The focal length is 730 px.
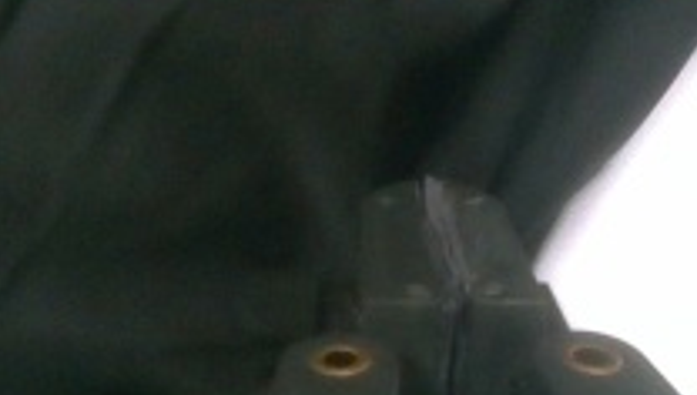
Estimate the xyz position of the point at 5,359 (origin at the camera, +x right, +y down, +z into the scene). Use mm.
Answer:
(-76, 36, 163)

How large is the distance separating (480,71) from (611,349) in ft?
0.327

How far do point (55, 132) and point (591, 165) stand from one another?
0.387 feet

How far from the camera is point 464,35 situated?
0.159 metres

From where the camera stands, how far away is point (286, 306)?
0.535 feet

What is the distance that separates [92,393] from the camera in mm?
162

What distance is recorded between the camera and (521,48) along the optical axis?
15.9cm

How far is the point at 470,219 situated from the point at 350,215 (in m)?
0.066

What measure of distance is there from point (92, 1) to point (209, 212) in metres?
0.052

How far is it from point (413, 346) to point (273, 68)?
97 millimetres

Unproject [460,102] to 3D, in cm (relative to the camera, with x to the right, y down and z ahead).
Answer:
(2.5, -2.1, 16.1)

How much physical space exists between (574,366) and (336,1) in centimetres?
11.3

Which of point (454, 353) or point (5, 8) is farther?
point (5, 8)

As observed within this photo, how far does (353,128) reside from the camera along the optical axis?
161mm

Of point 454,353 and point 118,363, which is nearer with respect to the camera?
point 454,353

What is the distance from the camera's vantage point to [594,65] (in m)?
0.155

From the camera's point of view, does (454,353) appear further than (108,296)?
No

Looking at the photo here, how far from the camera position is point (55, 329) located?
16.2 cm

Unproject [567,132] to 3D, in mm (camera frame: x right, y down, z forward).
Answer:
(47, -14, 156)

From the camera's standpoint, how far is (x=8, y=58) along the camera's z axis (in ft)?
0.533

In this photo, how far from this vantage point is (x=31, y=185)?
0.163 meters
